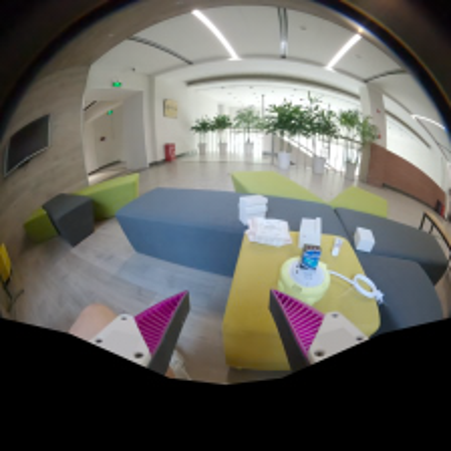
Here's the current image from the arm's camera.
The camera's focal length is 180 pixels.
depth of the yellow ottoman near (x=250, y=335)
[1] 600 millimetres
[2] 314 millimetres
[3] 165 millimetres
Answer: [2] 314 millimetres
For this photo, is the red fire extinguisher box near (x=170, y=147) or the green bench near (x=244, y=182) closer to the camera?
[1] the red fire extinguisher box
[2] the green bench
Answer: [2] the green bench
